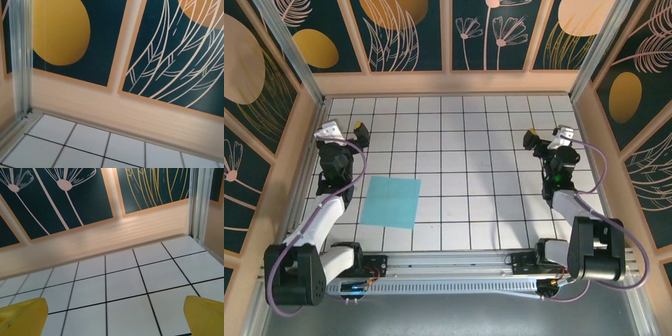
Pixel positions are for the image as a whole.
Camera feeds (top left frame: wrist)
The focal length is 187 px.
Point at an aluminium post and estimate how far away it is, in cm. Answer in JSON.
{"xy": [20, 56], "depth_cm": 47.6}
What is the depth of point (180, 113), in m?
0.50
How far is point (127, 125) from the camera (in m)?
0.54
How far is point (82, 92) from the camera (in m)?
0.52
